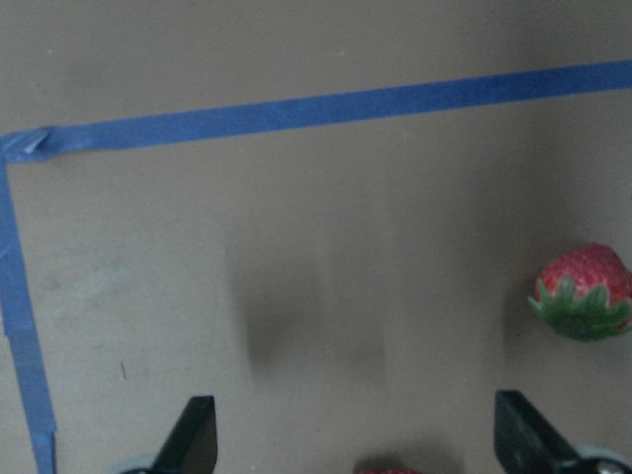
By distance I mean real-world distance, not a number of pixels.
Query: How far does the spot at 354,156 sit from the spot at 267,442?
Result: 0.112 m.
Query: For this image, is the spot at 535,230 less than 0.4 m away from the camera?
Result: Yes.
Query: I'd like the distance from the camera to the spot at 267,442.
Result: 0.173 m.
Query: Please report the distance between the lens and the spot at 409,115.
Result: 0.162 m.
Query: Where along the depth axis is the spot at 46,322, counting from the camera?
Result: 0.161 m.
